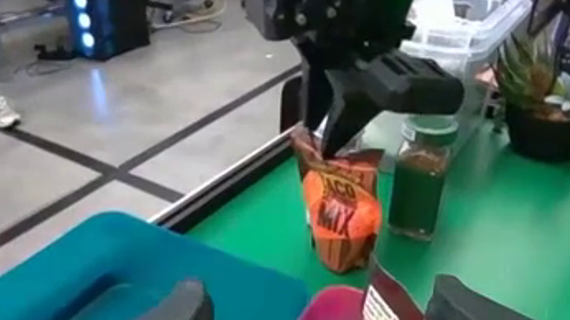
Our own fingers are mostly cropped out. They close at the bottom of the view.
The forward distance from the fingertips along the gripper's pointing direction to the reddish-brown packet @ (338, 180) is 30.3 centimeters.
Measured left/right from the fingertips, the reddish-brown packet @ (338, 180) sits 4.3 centimeters to the right.
